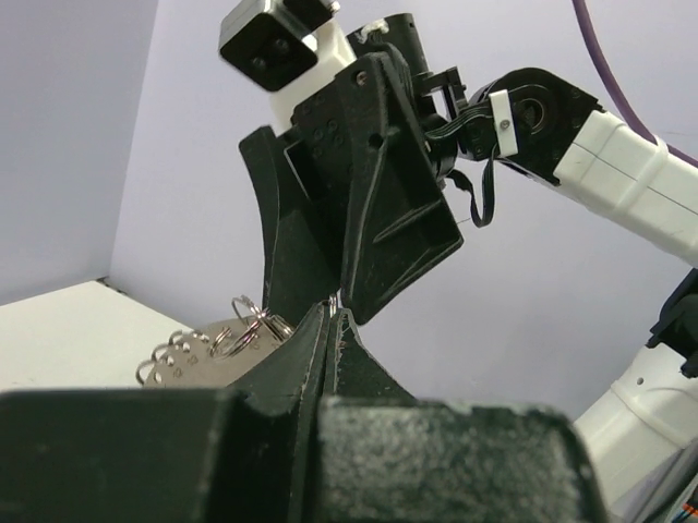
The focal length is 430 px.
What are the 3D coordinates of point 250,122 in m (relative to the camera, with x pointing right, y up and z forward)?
(-0.162, 0.242, 0.720)

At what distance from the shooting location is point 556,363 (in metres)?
0.663

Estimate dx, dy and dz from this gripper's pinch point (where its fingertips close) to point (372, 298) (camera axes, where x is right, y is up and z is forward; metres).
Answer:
(0.015, 0.005, 0.022)

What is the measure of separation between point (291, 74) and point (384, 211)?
10.4cm

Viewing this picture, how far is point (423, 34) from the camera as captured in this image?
609 mm

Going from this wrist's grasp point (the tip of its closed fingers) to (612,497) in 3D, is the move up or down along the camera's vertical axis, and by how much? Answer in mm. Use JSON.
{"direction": "down", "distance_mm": 178}

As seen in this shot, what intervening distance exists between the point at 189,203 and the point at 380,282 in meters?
0.690

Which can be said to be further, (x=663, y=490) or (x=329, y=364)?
(x=663, y=490)

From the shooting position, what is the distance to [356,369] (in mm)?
90

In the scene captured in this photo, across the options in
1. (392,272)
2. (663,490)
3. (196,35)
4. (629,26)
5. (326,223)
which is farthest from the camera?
(196,35)

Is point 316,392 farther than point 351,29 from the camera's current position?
No

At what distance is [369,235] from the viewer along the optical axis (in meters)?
0.178

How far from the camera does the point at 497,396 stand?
0.700 meters

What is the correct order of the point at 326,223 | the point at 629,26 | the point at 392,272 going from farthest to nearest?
the point at 629,26, the point at 326,223, the point at 392,272

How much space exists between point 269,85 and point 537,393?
639mm

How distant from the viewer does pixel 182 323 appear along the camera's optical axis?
84.4 cm

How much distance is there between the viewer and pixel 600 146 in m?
0.272

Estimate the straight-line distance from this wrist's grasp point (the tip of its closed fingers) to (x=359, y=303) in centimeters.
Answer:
1.9

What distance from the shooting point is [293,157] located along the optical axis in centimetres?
23.6

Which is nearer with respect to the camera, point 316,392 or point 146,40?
point 316,392

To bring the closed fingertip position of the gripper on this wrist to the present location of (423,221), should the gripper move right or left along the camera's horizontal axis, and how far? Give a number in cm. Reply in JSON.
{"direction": "right", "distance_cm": 4.2}

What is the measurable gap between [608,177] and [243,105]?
23.46 inches

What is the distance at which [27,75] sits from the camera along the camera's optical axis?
570mm

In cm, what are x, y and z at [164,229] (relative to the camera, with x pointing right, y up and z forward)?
(-34.7, 7.1, 81.2)

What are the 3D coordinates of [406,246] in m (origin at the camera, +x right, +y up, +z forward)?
(0.027, 0.009, 0.196)

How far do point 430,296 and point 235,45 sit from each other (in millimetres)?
542

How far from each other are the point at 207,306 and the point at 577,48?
28.56 inches
